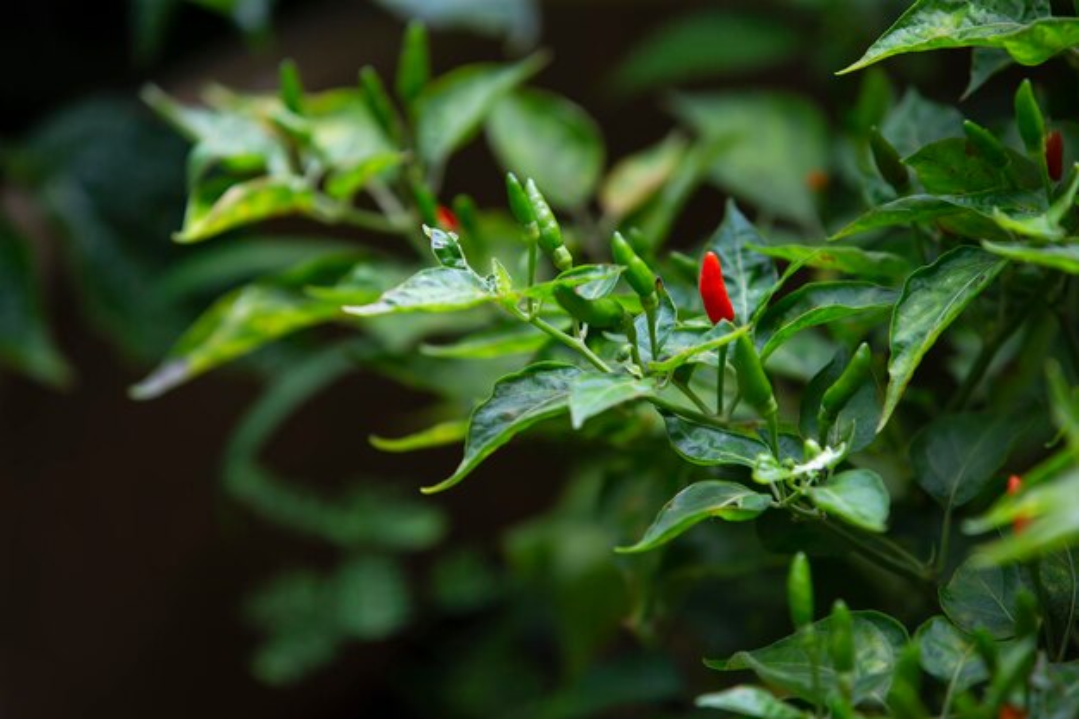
The unripe green chili at pixel column 548, row 228 is how far from the red chili pepper at pixel column 714, row 290? Answer in a sentence.
=> The distance of the red chili pepper at pixel column 714, row 290 from the unripe green chili at pixel column 548, row 228 is about 5.8 centimeters.
The red chili pepper at pixel column 714, row 290: more than 32 centimeters from the lens or not?
=> Yes.
How far is the chili pepper stem at pixel column 721, row 380 from me, looking through this camera? Answer in a sentence.
=> The z-distance from the camera to the chili pepper stem at pixel column 721, row 380 is 63.0 centimeters.
Estimate depth: the unripe green chili at pixel column 548, row 228. Answer in a sentence.
=> In camera coordinates, the unripe green chili at pixel column 548, row 228 has a depth of 61.4 centimeters.
Please tell me the depth of the spot at column 995, row 614 as seen from the camera. Answer in a sentence.
=> The depth at the spot at column 995, row 614 is 62.6 centimeters.
